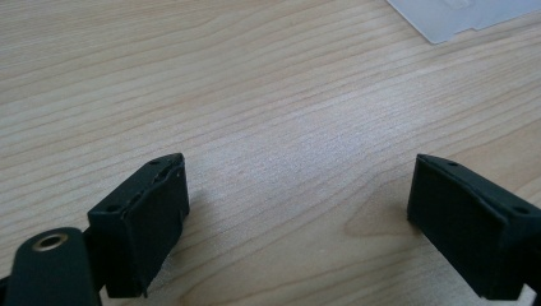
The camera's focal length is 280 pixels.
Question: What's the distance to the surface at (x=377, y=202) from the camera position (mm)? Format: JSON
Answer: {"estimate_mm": 103}

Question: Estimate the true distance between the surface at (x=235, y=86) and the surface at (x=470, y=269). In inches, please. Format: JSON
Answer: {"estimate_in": 4.3}

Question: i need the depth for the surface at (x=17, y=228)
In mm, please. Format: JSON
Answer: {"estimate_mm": 98}

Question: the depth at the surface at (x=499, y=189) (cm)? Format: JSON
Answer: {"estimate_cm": 6.7}

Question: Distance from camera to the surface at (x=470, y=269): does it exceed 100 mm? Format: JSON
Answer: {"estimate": false}

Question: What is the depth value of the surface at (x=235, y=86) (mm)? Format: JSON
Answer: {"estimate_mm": 130}

